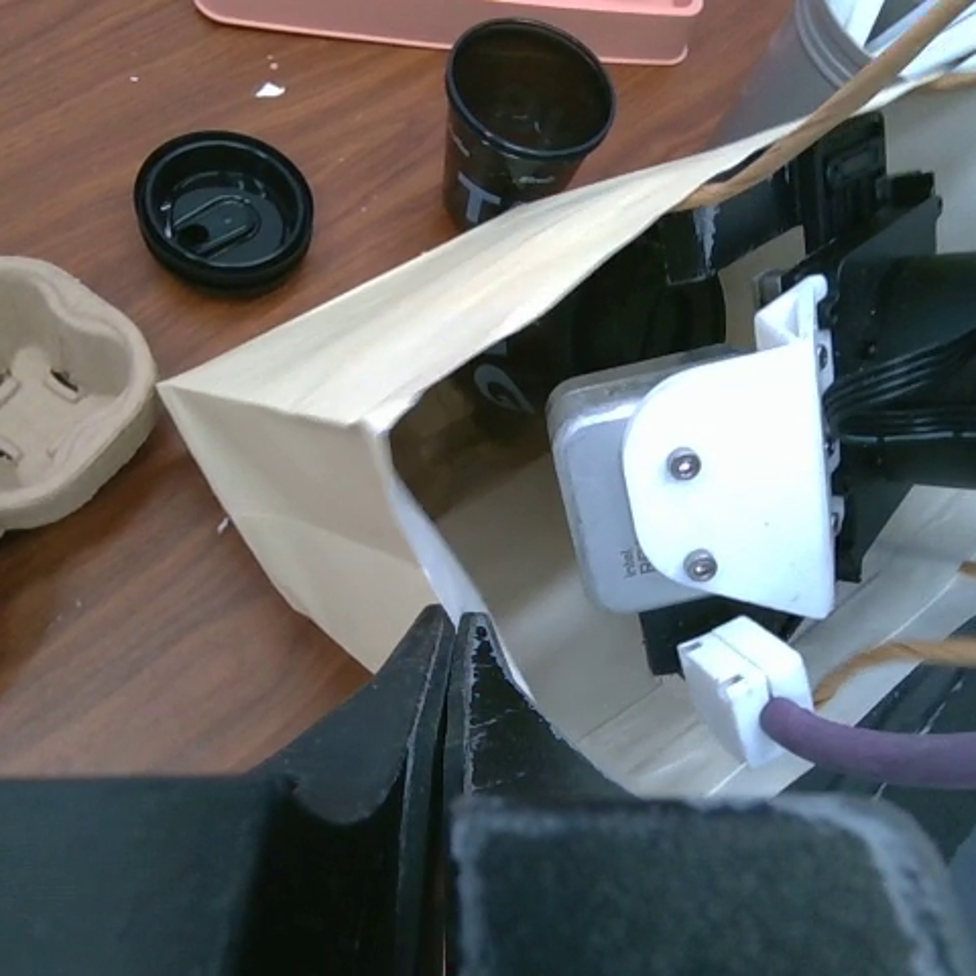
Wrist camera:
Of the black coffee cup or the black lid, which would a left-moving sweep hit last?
The black lid.

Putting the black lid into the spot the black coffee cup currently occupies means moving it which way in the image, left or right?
Right.

